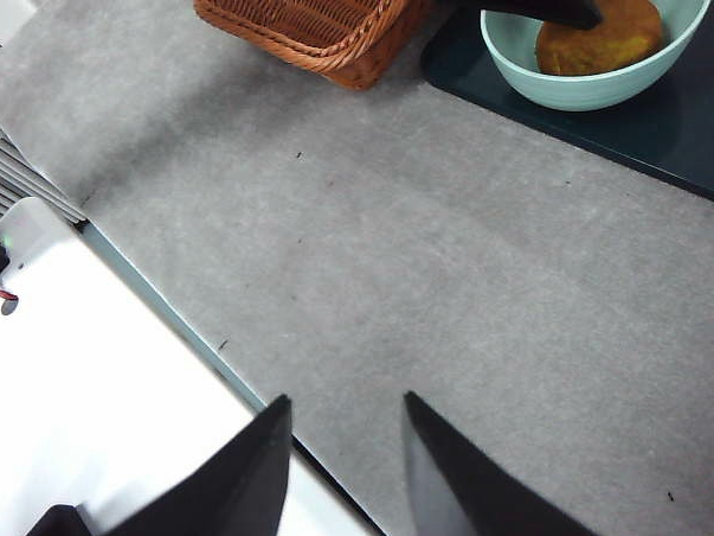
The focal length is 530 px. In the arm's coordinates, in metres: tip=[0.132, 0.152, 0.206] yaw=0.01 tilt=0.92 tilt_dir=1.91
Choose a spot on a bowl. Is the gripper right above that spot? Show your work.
Bowl: at (509, 34)
Going straight down, the gripper lands at: (486, 496)
Gap right in the picture ≈ 0.053 m
Gap up in the picture ≈ 0.266 m
Picture right, in the arm's axes = (cos(yaw), sin(yaw)) = (cos(0.01), sin(0.01)) = (1.000, 0.010)
Picture up, in the arm's axes = (-sin(yaw), cos(yaw)) = (-0.010, 1.000)
Move = gap right * picture right + gap up * picture up = 0.053 * (1.000, 0.010) + 0.266 * (-0.010, 1.000) = (0.050, 0.267) m
New position = tip + move = (0.132, 0.152) + (0.050, 0.267) = (0.182, 0.419) m
Length of the move = sqrt(0.050^2 + 0.267^2) = 0.272 m
Lined up (within 0.02 m)? 0.272 >= 0.02, so no
